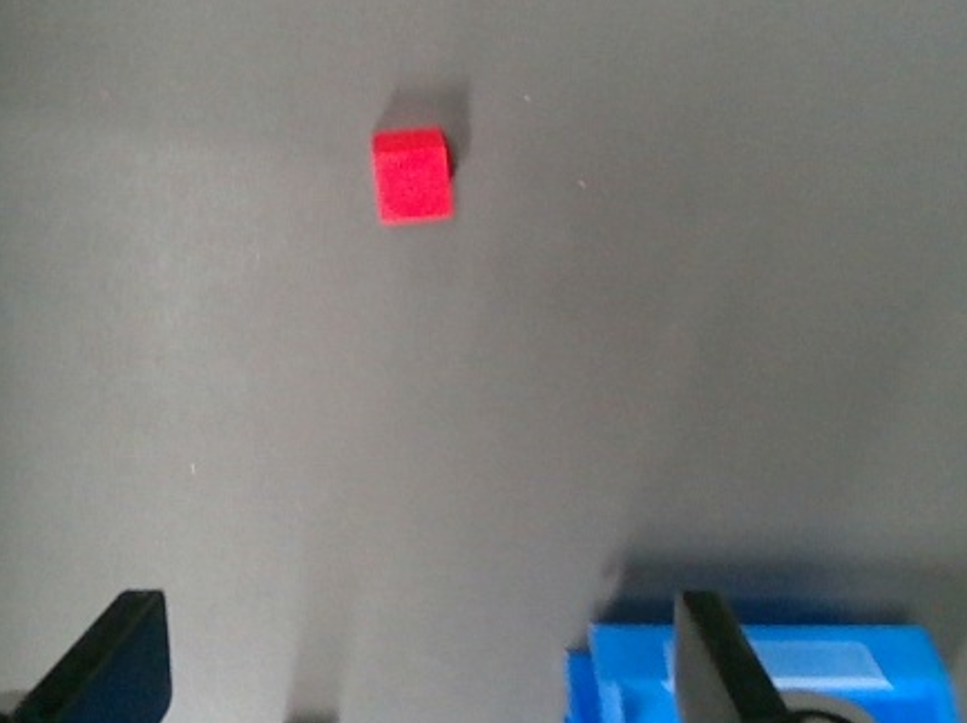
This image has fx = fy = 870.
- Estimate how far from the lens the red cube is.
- 411 millimetres
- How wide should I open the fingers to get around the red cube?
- 35 millimetres
